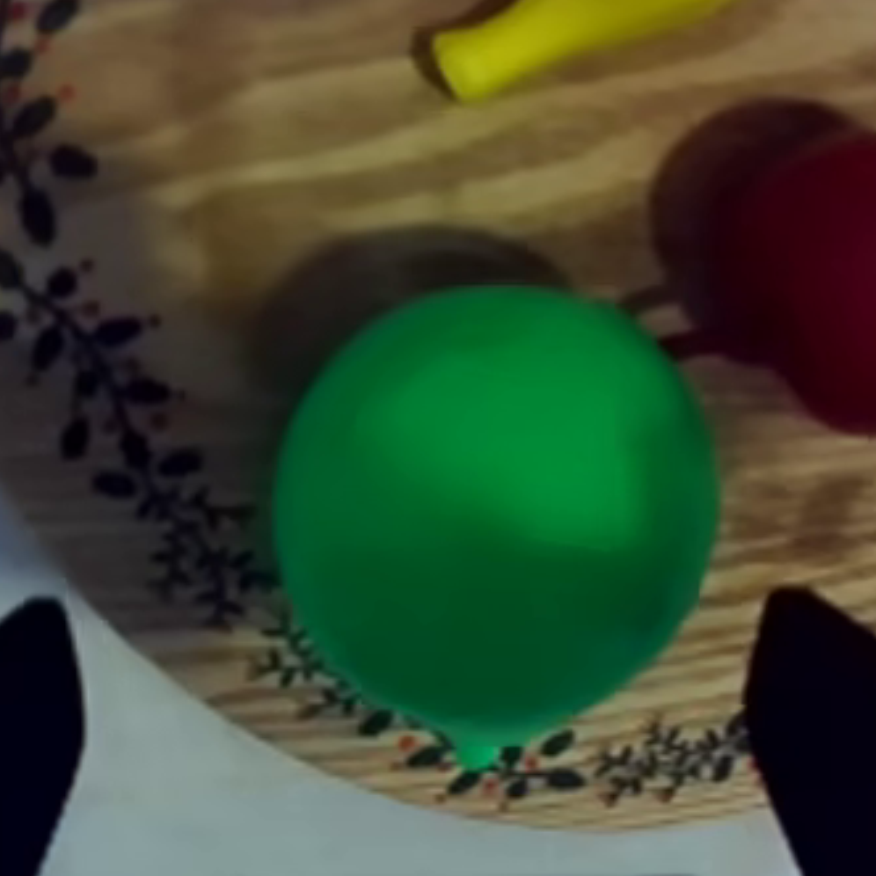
Q1. Width of the green pear please.
A1. approximately 70 mm

Q2. Say the depth of the green pear.
A2. approximately 142 mm

